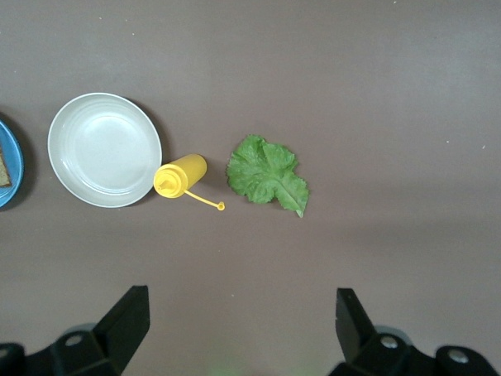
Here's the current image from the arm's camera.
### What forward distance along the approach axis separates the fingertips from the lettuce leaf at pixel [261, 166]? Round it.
About 40 centimeters

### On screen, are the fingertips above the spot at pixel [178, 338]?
Yes

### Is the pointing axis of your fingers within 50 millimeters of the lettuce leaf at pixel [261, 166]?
Yes

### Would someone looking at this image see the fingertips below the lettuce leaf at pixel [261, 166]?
Yes

